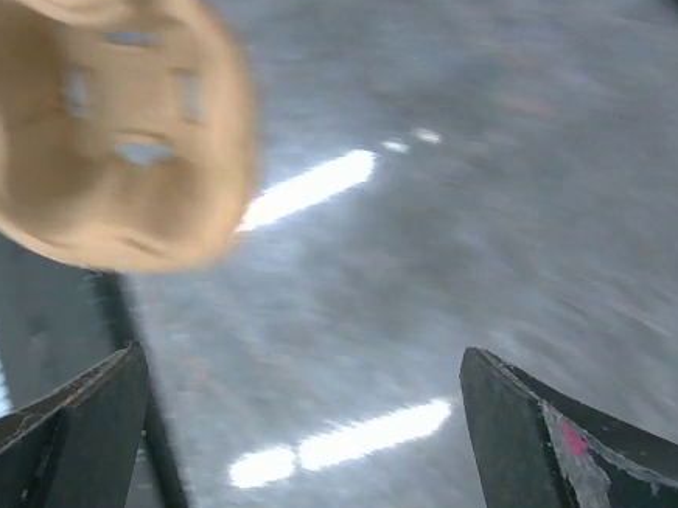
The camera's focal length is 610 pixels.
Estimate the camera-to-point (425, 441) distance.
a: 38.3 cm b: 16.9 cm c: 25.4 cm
a

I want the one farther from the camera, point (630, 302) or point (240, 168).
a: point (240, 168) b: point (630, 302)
b

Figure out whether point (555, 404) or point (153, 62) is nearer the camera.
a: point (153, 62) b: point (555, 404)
b

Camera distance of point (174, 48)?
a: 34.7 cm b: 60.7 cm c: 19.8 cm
c

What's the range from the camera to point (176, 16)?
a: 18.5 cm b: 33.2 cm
a

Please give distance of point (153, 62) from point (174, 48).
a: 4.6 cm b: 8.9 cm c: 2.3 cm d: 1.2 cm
d

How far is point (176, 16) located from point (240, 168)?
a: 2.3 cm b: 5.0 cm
b

